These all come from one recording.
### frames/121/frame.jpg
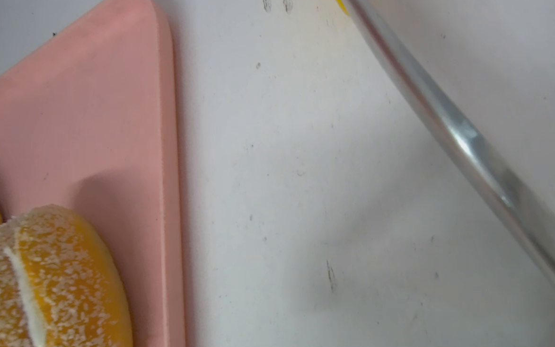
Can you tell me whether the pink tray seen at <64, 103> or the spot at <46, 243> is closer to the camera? The spot at <46, 243>
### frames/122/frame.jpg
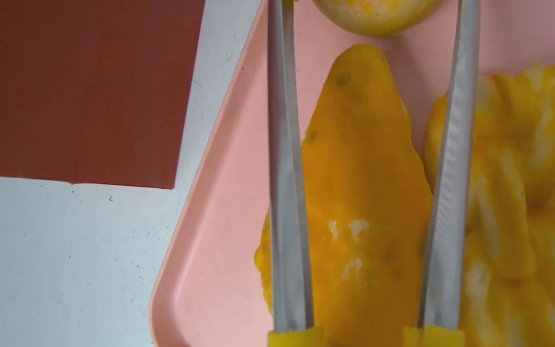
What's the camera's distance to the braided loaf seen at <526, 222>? 0.107m
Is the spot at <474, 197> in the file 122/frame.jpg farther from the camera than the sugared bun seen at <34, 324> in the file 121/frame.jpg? Nope
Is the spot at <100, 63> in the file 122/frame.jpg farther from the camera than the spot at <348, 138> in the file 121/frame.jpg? Yep
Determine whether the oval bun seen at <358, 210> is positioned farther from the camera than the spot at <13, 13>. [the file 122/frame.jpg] Nope
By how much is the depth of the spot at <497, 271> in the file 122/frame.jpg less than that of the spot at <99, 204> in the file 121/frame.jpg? 0.100m
